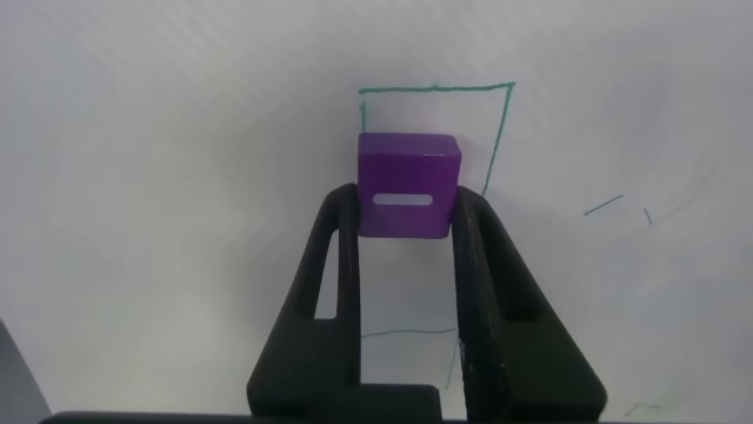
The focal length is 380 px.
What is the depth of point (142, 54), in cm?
11.1
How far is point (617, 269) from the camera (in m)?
0.16
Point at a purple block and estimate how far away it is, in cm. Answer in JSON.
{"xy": [408, 163], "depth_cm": 11.0}
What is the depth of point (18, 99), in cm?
11.8
